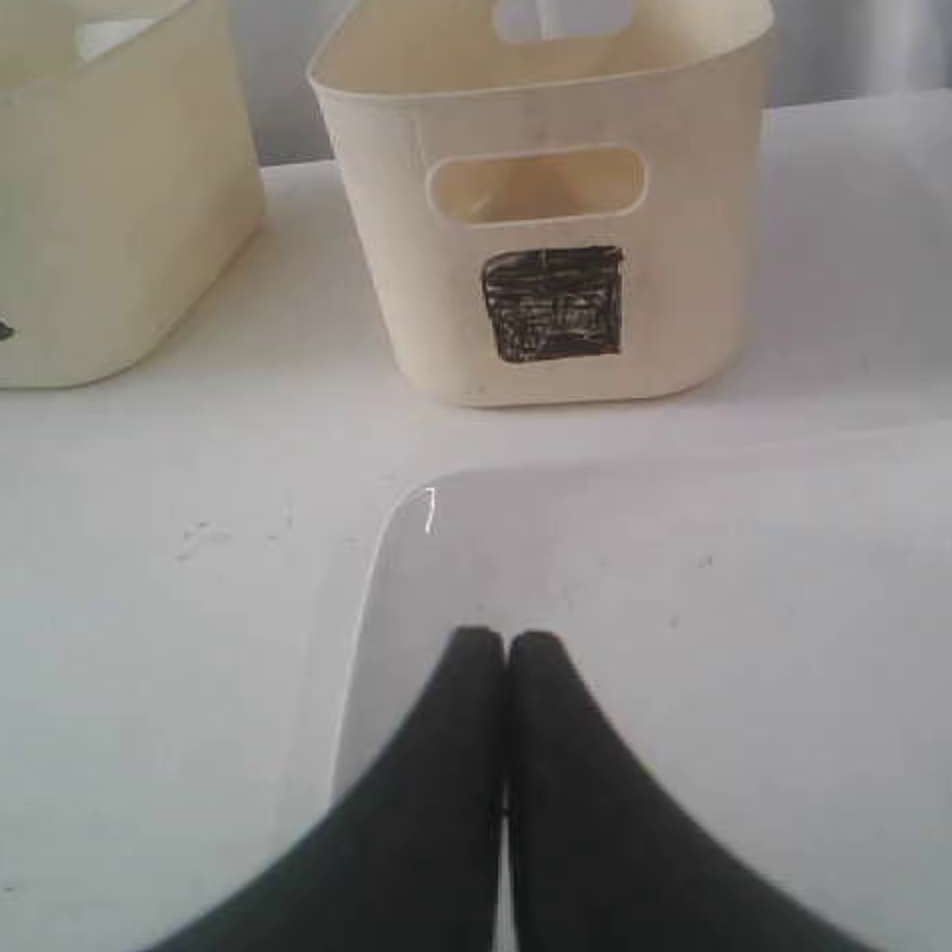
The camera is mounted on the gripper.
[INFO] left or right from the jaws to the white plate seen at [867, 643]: right
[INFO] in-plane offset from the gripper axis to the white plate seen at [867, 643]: 0.12 meters right, 0.10 meters down
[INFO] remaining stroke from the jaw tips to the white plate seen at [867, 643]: 0.17 meters
